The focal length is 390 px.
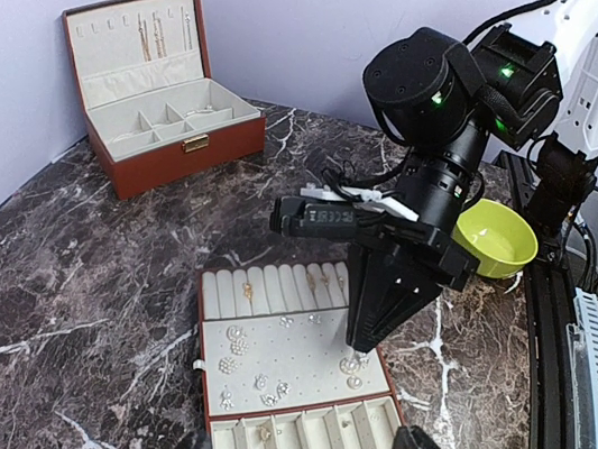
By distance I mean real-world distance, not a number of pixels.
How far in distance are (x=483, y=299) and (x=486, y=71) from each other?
0.260 meters

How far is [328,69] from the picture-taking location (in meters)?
0.712

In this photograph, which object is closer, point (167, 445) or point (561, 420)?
point (167, 445)

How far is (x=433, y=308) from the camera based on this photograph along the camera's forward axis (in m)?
0.387

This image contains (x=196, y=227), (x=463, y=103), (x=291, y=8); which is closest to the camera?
(x=463, y=103)

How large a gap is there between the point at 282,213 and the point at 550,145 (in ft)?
1.338

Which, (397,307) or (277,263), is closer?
(397,307)

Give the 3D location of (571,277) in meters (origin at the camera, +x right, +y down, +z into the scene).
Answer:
(0.377, 0.069, 0.437)

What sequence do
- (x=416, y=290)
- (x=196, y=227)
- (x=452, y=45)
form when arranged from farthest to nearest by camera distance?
(x=196, y=227)
(x=416, y=290)
(x=452, y=45)

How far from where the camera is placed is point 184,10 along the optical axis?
571 mm

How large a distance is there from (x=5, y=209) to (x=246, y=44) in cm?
55.0

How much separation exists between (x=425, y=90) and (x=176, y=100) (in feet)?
1.685

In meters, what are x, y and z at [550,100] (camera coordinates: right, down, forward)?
(0.189, -0.096, 0.238)

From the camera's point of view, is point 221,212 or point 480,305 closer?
point 480,305

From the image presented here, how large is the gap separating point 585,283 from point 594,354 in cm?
12.3

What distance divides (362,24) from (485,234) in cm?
43.1

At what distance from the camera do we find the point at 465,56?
21.9 cm

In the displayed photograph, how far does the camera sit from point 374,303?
0.874 ft

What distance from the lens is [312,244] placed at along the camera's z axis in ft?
1.449

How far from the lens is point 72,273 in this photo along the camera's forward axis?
1.224ft

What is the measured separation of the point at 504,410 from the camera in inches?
11.82

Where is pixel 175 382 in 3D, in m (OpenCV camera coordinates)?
(-0.107, 0.135, 0.301)

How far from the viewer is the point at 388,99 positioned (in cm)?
22.5
